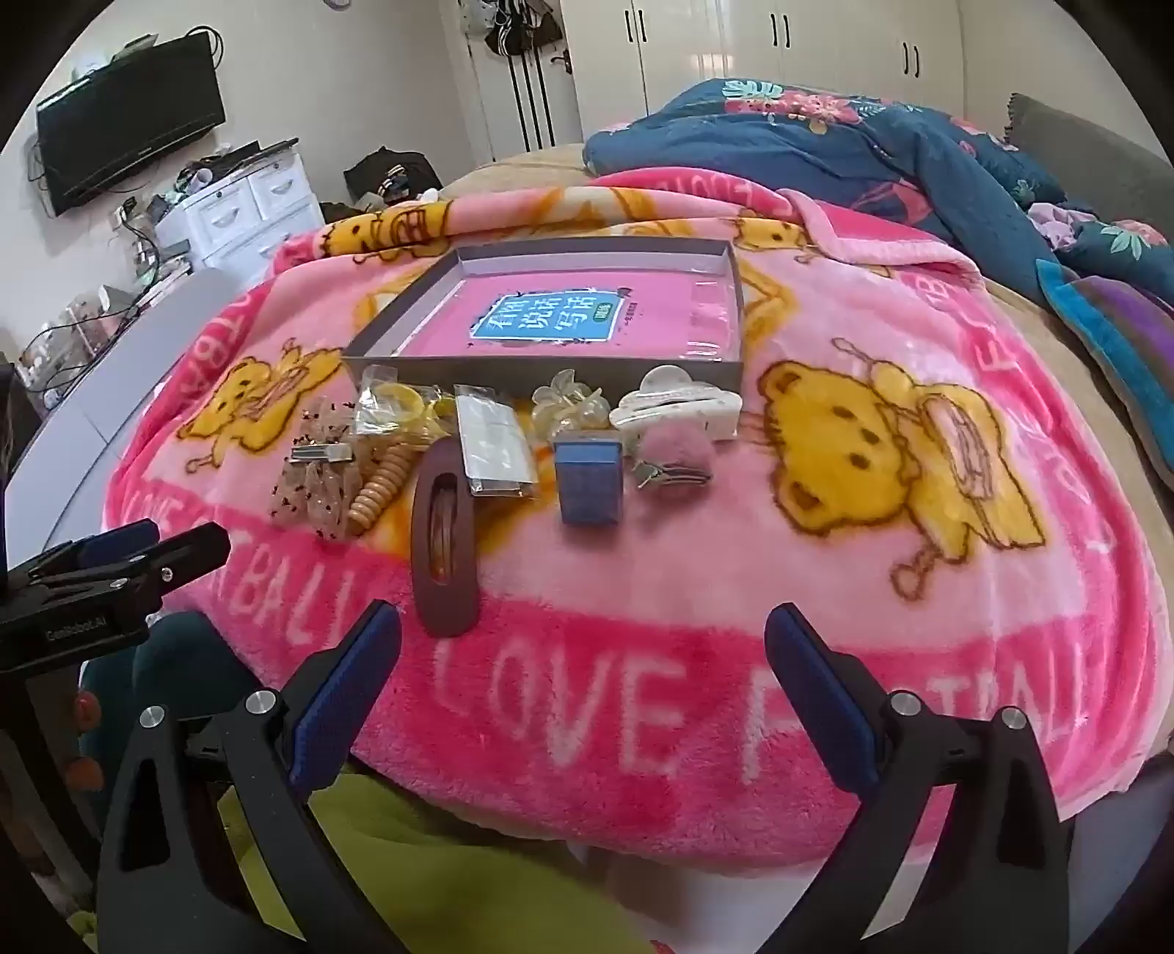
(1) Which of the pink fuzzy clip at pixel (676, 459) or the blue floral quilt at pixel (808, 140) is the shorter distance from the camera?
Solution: pink fuzzy clip
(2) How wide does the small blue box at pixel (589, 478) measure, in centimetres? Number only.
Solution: 3.1
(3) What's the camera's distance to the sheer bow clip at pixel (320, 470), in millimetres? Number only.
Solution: 237
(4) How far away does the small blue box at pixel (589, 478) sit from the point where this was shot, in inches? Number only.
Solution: 8.2
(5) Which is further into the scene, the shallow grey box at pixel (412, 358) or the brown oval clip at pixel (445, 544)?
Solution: shallow grey box
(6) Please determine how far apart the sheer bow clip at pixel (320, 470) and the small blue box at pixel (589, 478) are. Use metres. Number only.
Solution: 0.162
